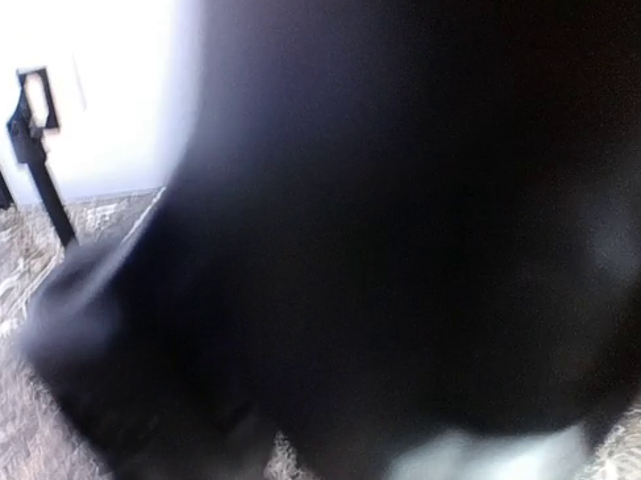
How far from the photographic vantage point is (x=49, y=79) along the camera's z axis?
0.723ft

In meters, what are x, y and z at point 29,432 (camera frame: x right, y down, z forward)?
(-0.188, 0.126, 0.233)

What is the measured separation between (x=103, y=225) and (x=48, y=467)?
282mm

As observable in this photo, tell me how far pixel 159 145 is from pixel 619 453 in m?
0.55

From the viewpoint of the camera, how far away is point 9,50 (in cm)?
45.5

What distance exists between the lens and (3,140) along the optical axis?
1.744 feet

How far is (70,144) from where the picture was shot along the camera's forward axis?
1.757 feet

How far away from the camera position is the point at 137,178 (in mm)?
563

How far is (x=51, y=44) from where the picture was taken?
0.45 metres

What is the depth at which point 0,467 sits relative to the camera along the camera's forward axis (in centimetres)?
20.9

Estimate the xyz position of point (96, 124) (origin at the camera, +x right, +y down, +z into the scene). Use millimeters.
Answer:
(-286, -151, 518)

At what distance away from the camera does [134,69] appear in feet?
1.57

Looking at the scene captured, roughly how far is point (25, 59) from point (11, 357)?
226 mm

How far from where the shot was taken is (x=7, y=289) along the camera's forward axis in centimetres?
36.2

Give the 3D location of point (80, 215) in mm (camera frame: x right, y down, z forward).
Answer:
(-273, -30, 466)

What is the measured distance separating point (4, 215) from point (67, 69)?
38.0cm
